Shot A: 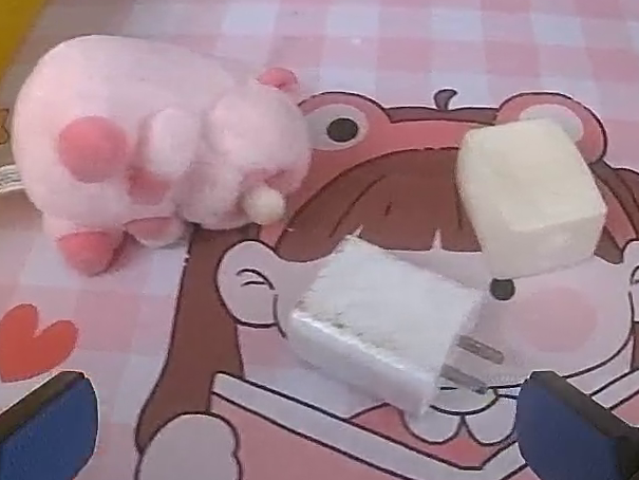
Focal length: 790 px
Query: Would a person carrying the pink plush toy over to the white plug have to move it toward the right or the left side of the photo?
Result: Right.
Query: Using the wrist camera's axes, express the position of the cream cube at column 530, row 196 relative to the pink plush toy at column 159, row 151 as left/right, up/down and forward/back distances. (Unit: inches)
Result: 5.0 in right; 0.6 in down; 0.7 in forward.
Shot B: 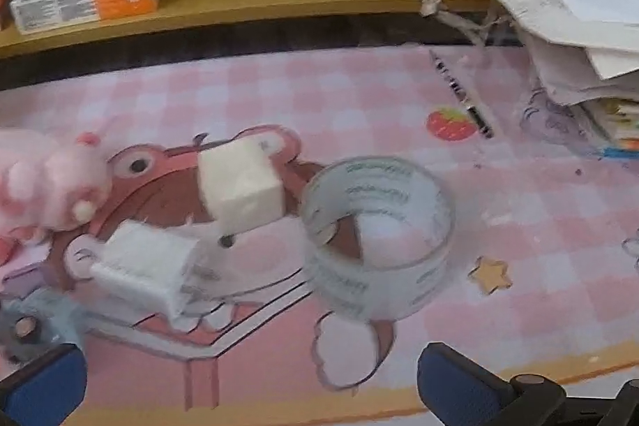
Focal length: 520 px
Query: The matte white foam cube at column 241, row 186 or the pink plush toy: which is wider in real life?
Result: The pink plush toy.
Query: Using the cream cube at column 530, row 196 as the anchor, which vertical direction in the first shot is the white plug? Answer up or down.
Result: Down.
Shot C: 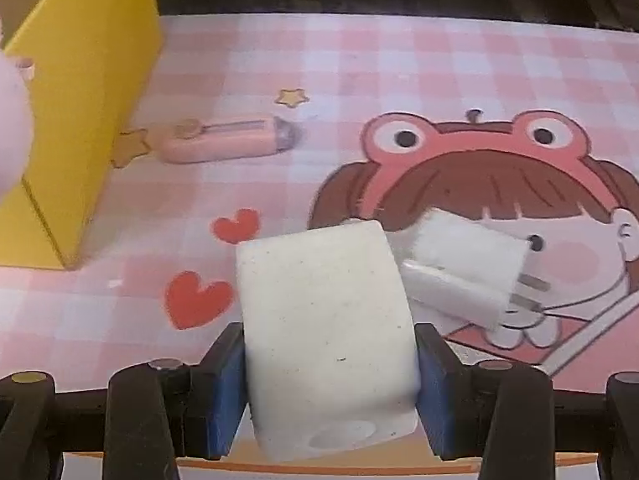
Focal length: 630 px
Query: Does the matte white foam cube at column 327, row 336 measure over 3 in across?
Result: No.
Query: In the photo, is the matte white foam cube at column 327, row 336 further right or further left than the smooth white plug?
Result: Left.
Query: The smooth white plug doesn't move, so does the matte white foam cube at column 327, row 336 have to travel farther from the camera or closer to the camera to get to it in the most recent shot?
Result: Farther.
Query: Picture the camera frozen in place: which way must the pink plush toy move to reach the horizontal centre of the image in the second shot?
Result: Right.
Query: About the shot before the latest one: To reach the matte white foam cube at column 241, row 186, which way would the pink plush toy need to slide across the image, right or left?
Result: Right.
